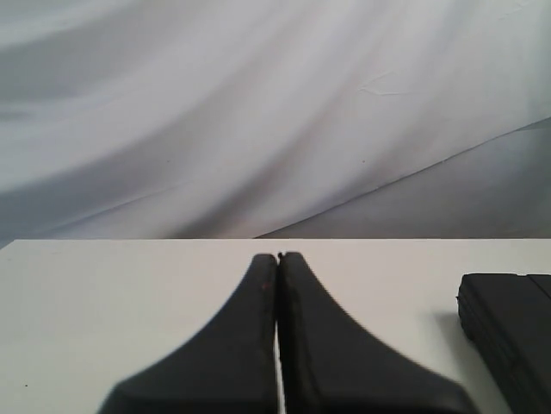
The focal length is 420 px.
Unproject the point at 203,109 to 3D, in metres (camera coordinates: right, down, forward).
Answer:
(-0.147, -0.164, 0.886)

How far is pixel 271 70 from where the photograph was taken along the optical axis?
868 millimetres

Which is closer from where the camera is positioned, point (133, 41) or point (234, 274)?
point (234, 274)

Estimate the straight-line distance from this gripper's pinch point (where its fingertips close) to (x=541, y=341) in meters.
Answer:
0.351

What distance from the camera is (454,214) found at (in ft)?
3.276

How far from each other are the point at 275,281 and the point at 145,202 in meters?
0.899

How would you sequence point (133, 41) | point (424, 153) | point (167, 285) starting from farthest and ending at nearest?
point (424, 153) > point (133, 41) > point (167, 285)

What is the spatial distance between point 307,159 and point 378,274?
15.23 inches

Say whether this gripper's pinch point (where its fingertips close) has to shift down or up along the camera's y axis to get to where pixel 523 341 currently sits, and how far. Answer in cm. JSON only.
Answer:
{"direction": "down", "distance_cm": 10.1}

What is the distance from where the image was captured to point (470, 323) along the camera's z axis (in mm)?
452

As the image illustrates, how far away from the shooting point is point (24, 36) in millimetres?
840

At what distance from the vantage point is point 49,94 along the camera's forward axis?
0.874 metres

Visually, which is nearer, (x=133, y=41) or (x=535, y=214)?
(x=133, y=41)

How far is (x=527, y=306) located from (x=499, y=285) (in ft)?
0.128

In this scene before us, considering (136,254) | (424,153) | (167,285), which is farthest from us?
(424,153)

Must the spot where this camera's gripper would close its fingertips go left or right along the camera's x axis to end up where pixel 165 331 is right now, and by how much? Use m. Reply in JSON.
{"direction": "left", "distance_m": 0.125}

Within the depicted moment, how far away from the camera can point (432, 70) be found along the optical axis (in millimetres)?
895

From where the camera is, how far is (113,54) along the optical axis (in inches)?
33.74

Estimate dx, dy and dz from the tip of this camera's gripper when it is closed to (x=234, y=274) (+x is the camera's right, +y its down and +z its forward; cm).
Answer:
(-5.8, 9.2, 48.6)

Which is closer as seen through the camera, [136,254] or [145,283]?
[145,283]

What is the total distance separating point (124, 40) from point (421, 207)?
73.7 cm

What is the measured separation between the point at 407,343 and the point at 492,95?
672 mm

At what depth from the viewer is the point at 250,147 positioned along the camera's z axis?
91.4 cm

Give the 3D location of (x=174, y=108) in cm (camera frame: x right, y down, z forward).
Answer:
(-20.8, -16.6, 88.5)

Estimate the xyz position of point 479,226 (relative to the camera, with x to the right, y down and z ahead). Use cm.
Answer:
(48.6, 9.1, 101.1)

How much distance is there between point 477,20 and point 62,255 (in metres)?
0.894

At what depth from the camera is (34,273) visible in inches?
24.44
